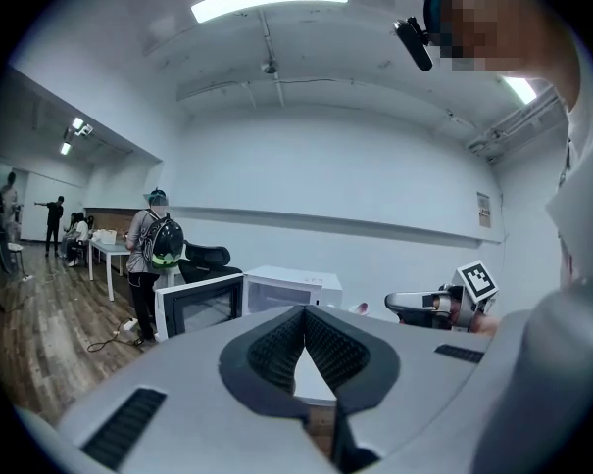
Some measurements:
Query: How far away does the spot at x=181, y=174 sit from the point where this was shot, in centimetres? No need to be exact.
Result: The spot at x=181, y=174 sits about 180 centimetres away.
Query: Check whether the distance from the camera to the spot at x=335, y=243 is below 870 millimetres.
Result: No.
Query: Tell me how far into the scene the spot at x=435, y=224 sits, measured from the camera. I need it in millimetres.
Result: I'd say 1409 millimetres.
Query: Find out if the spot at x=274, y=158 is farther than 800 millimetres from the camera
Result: Yes.
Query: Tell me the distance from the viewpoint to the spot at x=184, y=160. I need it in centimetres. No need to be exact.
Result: 181 centimetres, roughly.
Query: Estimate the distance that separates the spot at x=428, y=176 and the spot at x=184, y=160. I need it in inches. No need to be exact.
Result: ~136 inches
